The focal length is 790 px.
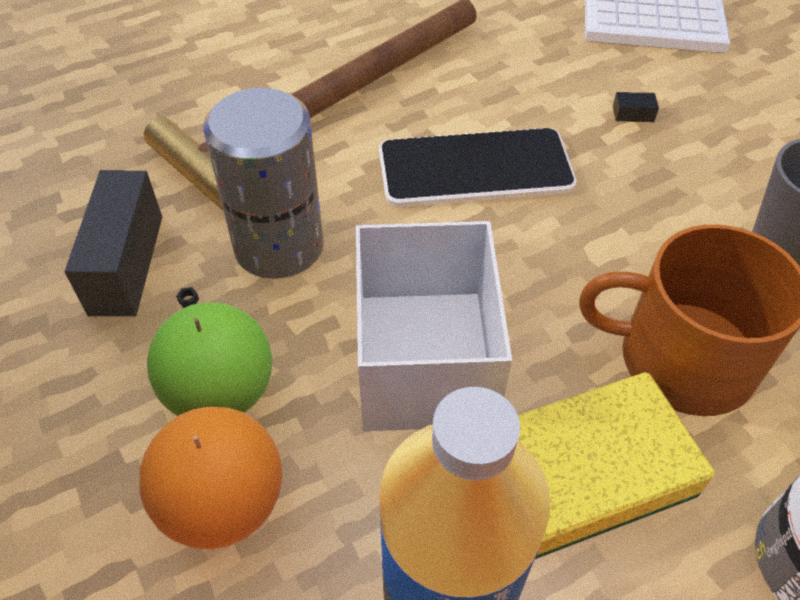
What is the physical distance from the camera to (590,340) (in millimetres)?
531

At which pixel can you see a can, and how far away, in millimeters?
[266, 180], 483 millimeters

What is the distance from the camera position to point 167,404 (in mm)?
458

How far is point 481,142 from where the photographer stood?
641 mm

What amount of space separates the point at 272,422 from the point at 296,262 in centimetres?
11.8

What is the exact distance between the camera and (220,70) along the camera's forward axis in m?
0.712

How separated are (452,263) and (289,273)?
118mm

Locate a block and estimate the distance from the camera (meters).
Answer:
[635, 107], 0.658 meters

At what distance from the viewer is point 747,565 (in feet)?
1.438

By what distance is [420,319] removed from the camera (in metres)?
0.538

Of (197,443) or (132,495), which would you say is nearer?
(197,443)

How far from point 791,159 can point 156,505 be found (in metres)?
0.464

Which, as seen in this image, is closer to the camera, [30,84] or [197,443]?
[197,443]

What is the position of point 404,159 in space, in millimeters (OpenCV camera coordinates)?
(4, -112, 628)

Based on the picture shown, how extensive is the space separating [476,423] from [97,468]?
0.970 ft

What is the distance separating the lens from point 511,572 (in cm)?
30.3

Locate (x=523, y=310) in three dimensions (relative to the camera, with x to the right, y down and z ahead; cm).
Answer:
(8.6, 0.7, 54.7)

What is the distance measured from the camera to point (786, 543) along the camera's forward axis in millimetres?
402

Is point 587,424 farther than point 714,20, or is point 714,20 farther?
point 714,20
